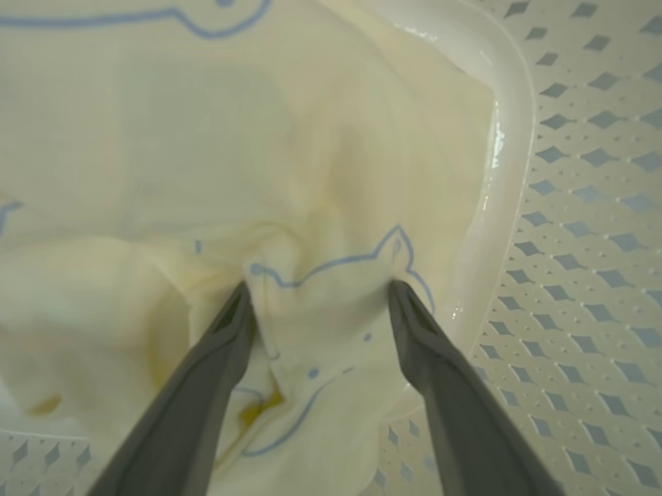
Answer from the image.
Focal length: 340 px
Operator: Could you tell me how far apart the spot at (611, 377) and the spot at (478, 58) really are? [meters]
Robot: 0.124 m
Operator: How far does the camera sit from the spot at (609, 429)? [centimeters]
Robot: 10.7 cm
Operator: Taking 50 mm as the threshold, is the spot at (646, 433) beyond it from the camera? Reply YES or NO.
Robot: YES
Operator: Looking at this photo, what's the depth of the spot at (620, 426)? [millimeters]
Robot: 104 mm
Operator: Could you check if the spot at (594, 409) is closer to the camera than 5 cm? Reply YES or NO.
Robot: NO
